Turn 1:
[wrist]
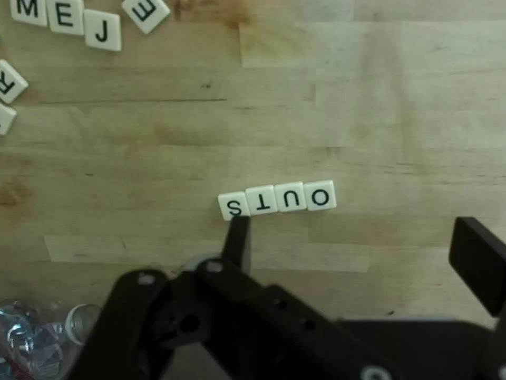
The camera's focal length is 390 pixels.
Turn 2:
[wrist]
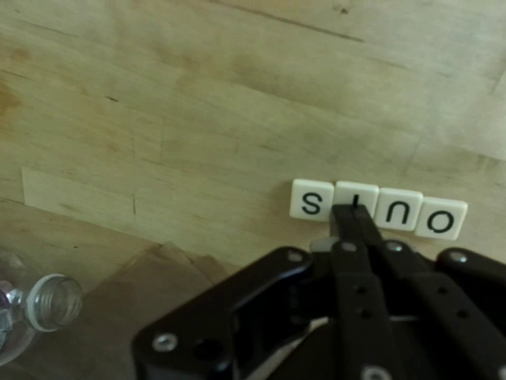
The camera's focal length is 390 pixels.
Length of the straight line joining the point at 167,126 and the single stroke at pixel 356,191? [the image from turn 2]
About 8.7 cm
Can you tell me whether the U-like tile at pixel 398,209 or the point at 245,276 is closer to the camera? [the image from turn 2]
The point at 245,276
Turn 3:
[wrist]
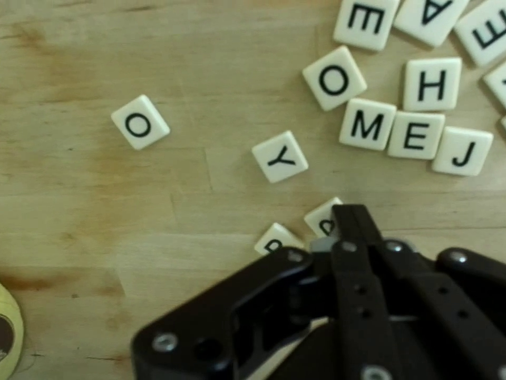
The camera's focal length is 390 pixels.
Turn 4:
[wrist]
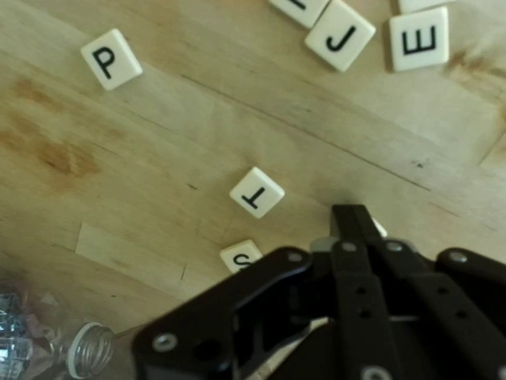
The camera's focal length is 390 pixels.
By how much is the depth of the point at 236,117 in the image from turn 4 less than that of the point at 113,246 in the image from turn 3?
4.7 cm
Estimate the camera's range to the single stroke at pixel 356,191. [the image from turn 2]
About 16.5 cm
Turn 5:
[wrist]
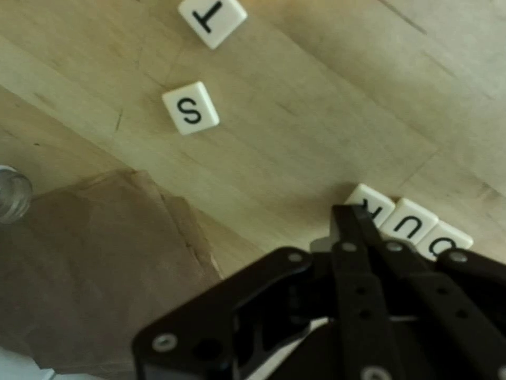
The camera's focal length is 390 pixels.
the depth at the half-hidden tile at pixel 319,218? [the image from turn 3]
About 17.9 cm
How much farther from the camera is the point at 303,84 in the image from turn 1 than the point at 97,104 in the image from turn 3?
4.6 cm
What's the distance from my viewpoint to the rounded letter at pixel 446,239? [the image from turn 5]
About 16.4 cm
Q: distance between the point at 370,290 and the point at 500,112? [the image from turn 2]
About 9.6 cm
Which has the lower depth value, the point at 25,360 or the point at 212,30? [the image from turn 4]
The point at 212,30
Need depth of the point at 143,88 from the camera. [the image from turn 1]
About 23.0 cm
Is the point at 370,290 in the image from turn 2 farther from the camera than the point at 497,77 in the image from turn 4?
No
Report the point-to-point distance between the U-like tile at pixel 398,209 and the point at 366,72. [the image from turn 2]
About 6.0 cm
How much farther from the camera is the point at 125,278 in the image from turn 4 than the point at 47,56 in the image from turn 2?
5.4 cm
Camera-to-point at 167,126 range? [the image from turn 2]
About 17.2 cm
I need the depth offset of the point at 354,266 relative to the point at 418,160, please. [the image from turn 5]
About -4.0 cm
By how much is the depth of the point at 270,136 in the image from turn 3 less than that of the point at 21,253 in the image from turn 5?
7.5 cm
